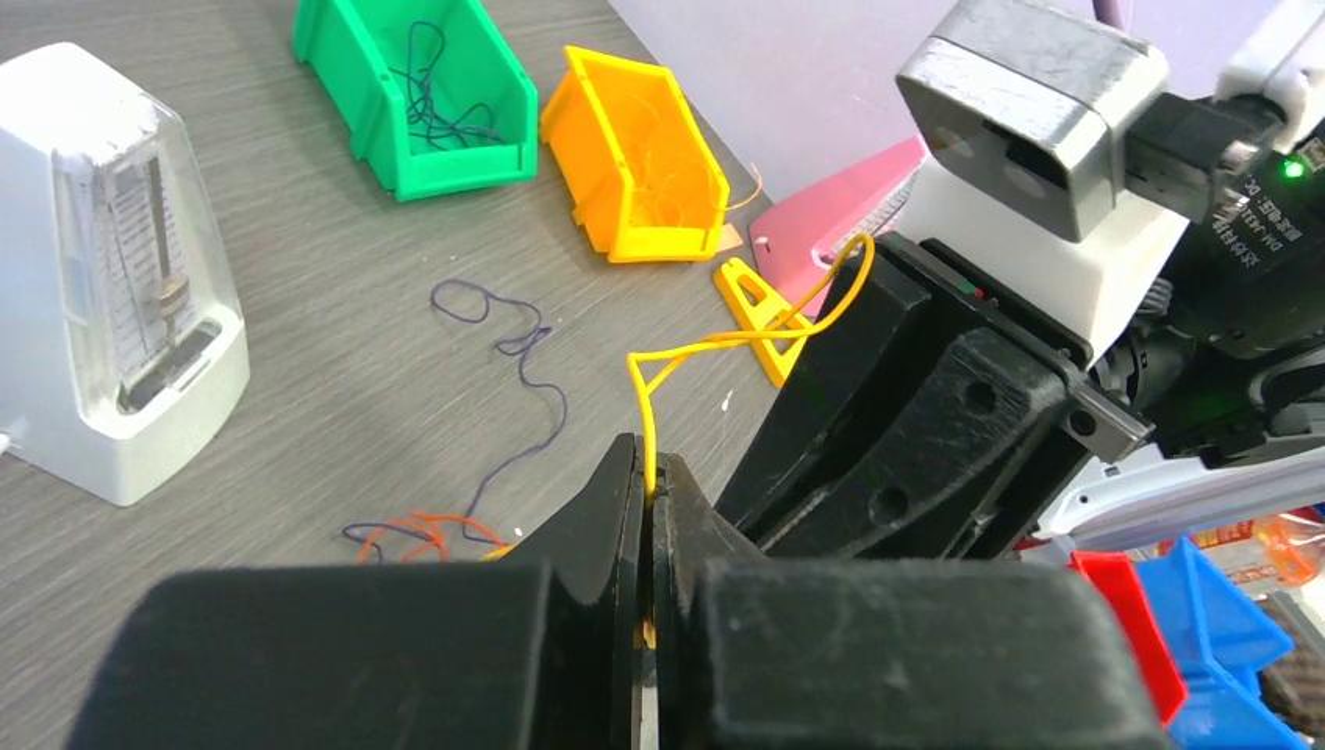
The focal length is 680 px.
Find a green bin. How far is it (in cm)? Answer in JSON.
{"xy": [416, 66], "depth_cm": 54.9}
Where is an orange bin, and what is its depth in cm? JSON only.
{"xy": [650, 180], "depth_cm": 65.4}
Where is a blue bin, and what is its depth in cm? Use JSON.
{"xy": [1216, 671], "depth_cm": 66.3}
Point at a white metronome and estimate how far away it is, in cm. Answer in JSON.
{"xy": [122, 321], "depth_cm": 25.1}
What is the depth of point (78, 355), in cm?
24.7
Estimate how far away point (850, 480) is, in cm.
16.3
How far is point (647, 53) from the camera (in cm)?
78.7
